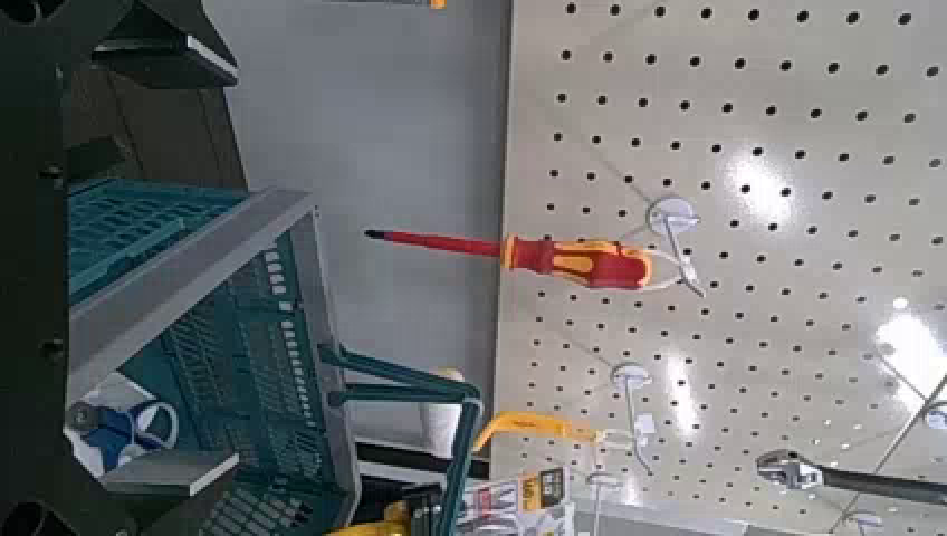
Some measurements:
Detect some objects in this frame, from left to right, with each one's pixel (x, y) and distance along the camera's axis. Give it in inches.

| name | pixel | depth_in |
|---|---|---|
| blue plastic object | [115, 224] | 10.9 |
| blue plastic object | [115, 429] | 13.3 |
| teal plastic basket | [237, 371] | 15.3 |
| red screwdriver | [590, 264] | 13.0 |
| white pegboard hook | [601, 479] | 22.4 |
| white pegboard hook | [628, 376] | 18.8 |
| white pegboard hook | [671, 217] | 15.2 |

